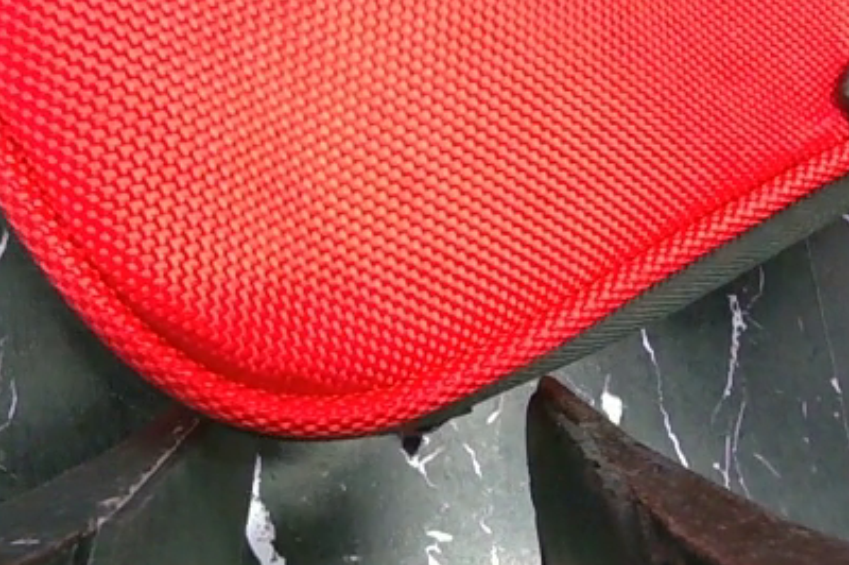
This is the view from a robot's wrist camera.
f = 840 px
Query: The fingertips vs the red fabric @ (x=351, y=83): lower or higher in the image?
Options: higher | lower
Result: lower
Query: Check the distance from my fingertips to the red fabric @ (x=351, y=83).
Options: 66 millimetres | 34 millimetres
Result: 66 millimetres
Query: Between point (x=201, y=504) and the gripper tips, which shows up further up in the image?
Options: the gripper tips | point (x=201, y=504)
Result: the gripper tips
